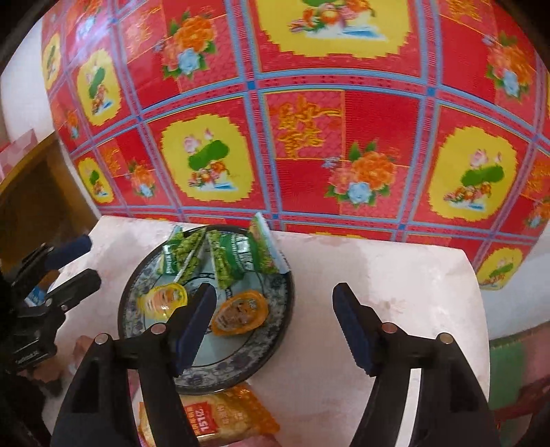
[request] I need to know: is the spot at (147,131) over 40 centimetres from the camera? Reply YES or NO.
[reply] NO
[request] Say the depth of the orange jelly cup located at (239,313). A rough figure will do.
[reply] 15 centimetres
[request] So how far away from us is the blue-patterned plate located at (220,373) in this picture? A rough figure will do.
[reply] 12 centimetres
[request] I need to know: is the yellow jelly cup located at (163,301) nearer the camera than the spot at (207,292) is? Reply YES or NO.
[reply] NO
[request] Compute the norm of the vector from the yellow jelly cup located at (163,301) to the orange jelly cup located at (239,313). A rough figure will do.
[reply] 7 centimetres
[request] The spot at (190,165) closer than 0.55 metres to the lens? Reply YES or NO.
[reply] YES
